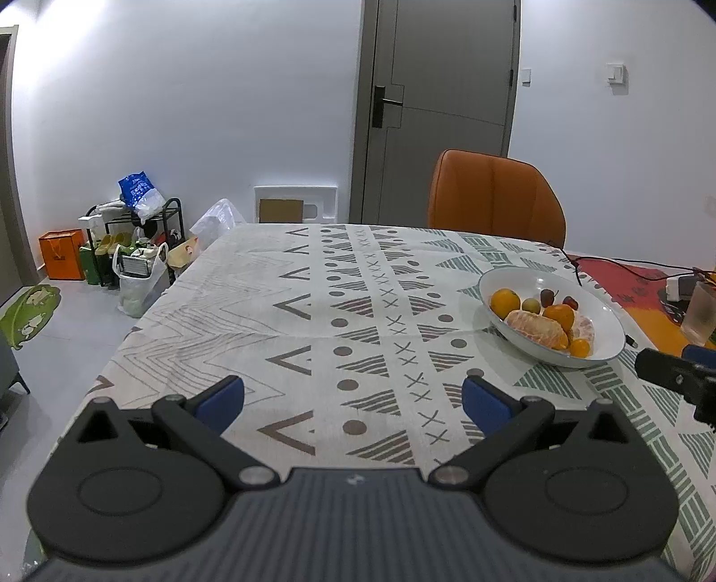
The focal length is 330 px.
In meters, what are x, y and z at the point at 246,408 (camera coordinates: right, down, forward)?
(-0.089, 0.090, 0.255)

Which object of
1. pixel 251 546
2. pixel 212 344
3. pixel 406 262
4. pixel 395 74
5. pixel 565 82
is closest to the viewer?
pixel 251 546

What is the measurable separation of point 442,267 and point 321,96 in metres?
1.48

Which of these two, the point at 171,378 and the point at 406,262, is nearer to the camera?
the point at 171,378

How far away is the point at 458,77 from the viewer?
4.891ft

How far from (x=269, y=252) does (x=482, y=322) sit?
0.34 m

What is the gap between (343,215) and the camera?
187.6 centimetres

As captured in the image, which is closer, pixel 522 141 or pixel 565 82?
pixel 565 82

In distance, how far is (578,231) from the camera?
3.862 feet

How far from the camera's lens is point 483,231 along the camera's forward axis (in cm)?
93.1

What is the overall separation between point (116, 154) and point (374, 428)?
2.23 m

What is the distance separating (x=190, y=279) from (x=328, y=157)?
1.48 meters

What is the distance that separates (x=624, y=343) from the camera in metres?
0.30

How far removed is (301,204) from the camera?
1.79 meters

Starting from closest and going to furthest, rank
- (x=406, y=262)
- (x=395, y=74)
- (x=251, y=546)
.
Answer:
1. (x=251, y=546)
2. (x=406, y=262)
3. (x=395, y=74)

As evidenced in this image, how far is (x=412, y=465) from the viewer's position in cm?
22.3

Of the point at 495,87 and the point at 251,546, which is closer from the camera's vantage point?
the point at 251,546

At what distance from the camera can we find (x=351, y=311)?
1.283ft

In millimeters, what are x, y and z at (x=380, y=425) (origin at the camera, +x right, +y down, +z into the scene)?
(21, 102, 255)

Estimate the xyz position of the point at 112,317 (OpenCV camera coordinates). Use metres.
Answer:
(-1.370, 0.102, 1.522)

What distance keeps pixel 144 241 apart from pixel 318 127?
1172 millimetres

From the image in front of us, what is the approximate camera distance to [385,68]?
1463 mm

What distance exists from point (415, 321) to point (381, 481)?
0.34 m
